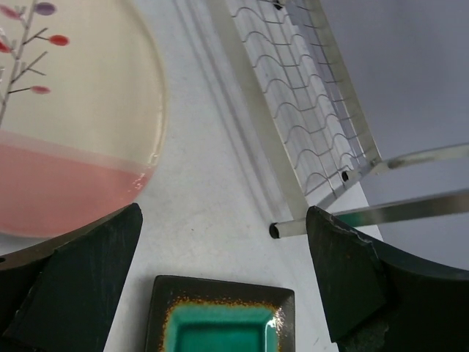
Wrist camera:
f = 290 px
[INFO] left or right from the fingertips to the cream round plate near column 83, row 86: Left
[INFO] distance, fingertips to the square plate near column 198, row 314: 19.1 centimetres
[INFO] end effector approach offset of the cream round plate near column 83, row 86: 17.2 centimetres
